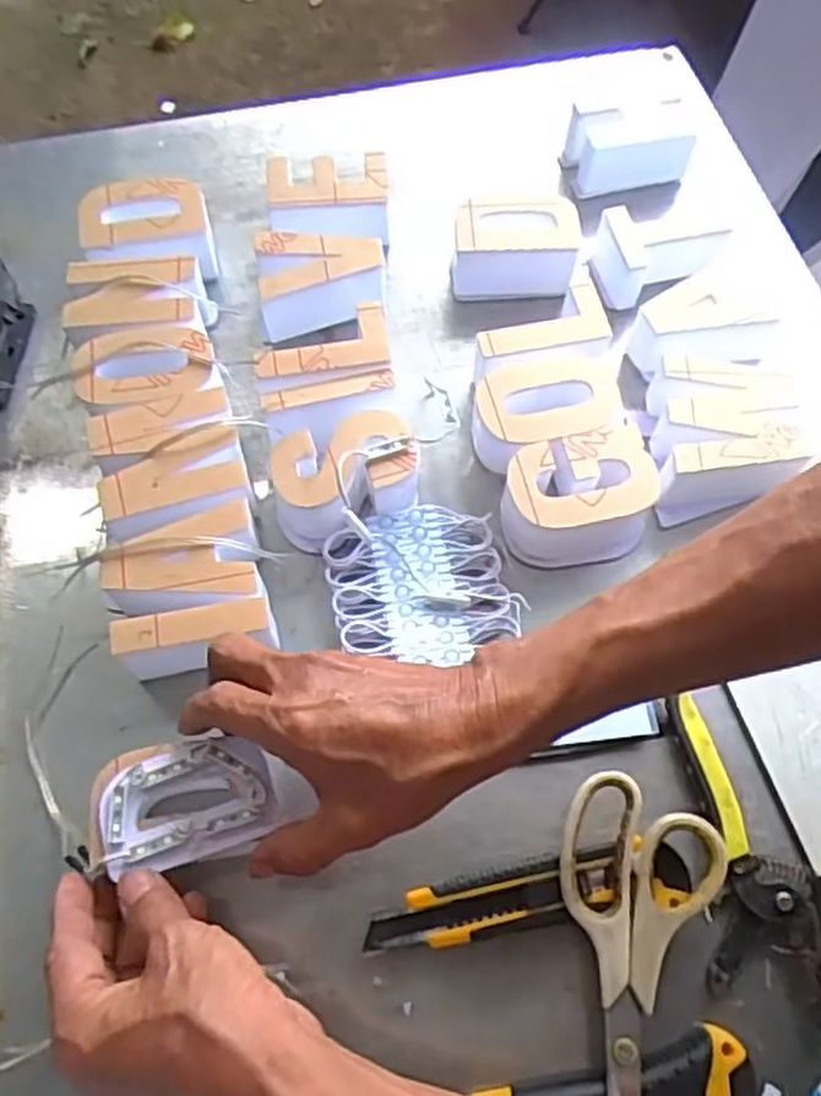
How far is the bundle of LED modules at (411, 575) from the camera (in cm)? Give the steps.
Opposite edges: (330, 603), (525, 603)
Actual span parallel to the image plane ≈ 11.2 cm
Span in the image = 525 - 330 = 195 px
Focal length ≈ 840 px
Distance from the camera = focal length × actual span / span in the image = 840 × 11.2 / 195 = 48.2 cm
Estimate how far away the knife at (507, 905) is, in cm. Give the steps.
Opposite edges: (368, 929), (687, 868)
Actual span parallel to the image plane ≈ 16.0 cm
Span in the image = √((687 - 368)² + (929 - 868)²) = 325 px
Distance from the camera = focal length × actual span / span in the image = 840 × 16.0 / 325 = 41.4 cm
